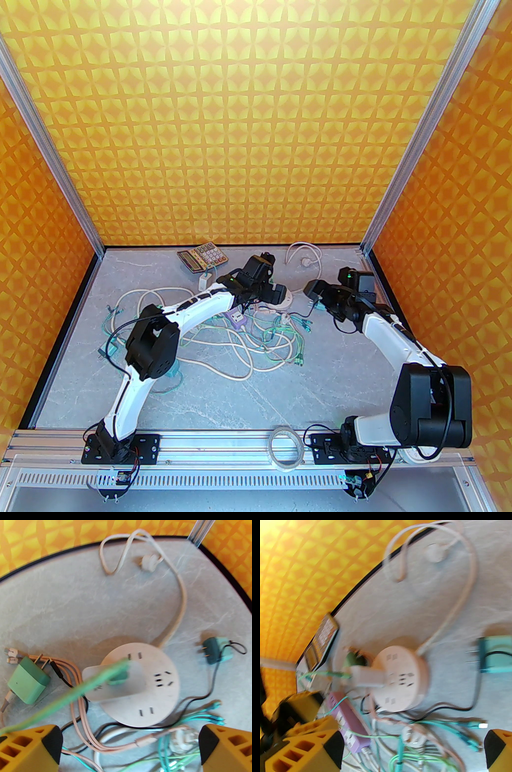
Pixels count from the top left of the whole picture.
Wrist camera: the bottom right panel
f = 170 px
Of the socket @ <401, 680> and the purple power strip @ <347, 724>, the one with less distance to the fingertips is the socket.
